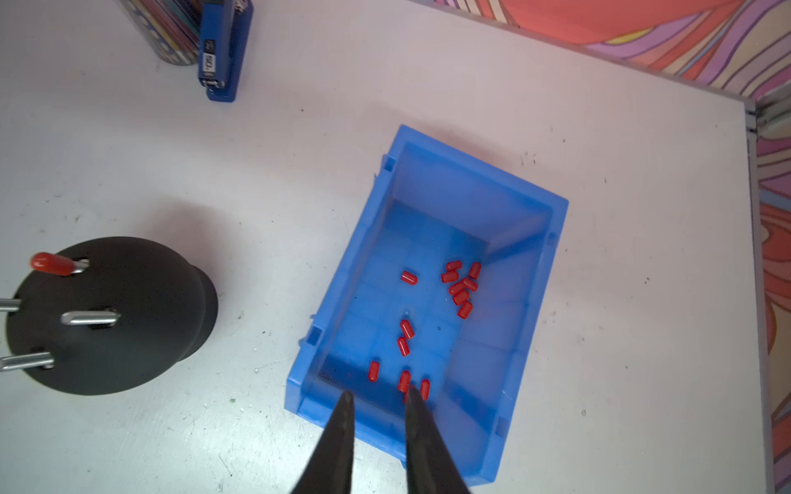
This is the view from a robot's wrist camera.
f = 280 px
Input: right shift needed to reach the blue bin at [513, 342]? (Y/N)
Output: Y
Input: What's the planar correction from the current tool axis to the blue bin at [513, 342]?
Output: 10.2 cm right and 7.2 cm down
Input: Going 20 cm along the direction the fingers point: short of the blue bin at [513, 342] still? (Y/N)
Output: N
